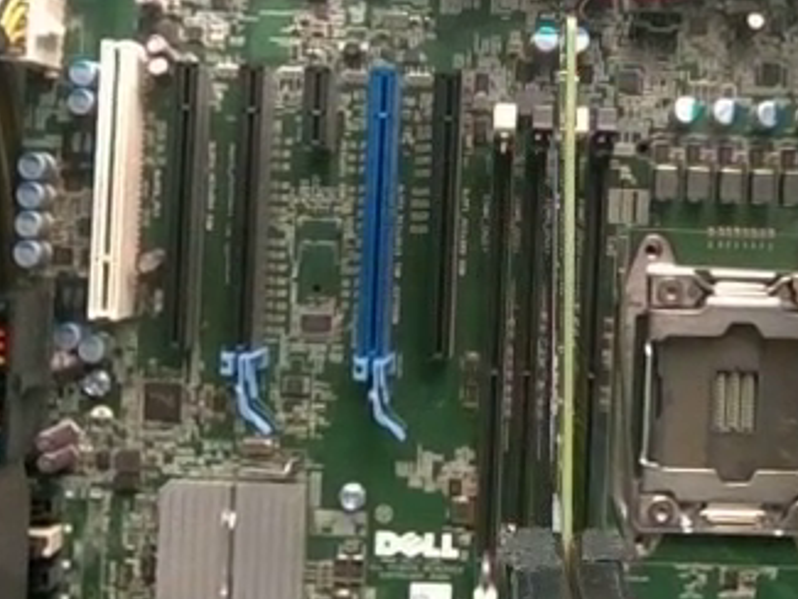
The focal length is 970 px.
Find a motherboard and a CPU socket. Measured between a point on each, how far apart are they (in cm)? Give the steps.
Motherboard: pixel (310, 155), depth ≈ 31.1 cm
CPU socket: pixel (735, 430), depth ≈ 31.0 cm
Offset across the image ≈ 16.3 cm
Depth offset = 31.1 − 31.0 = 0.1 cm
Distance = √(offset across the image² + depth offset²) = √(16.3² + 0.1²) = 16.3 cm
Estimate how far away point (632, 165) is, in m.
0.314
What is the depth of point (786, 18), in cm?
31.6
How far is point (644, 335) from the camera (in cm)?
31.0
